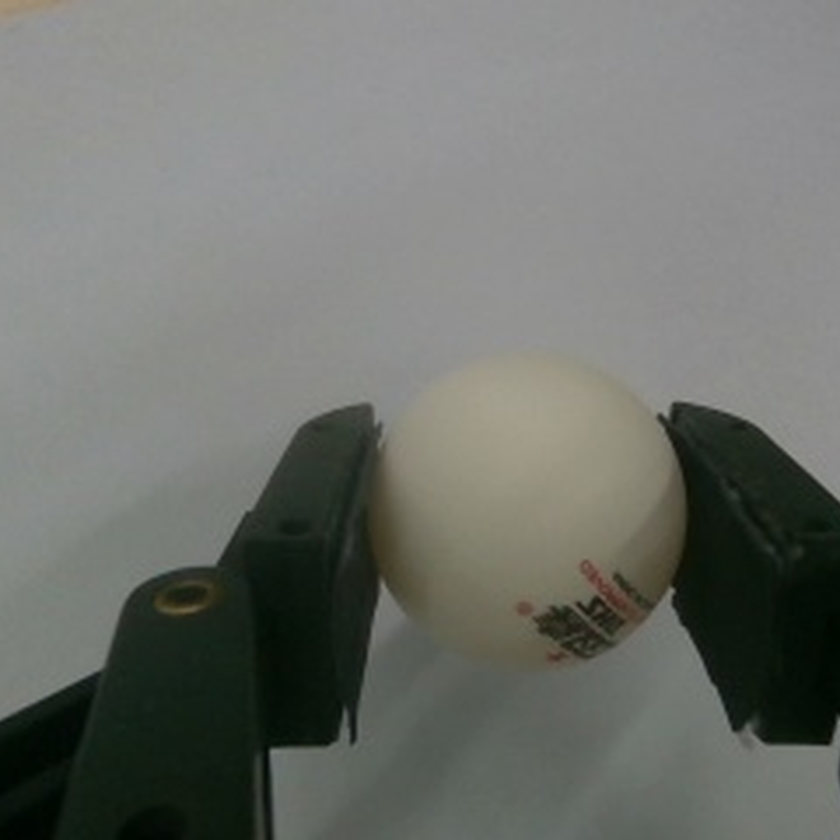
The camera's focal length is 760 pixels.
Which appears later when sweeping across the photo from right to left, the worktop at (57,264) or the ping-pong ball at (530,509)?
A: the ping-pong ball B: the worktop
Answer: B
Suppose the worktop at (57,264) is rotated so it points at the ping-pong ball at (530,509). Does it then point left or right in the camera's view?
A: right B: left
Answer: A
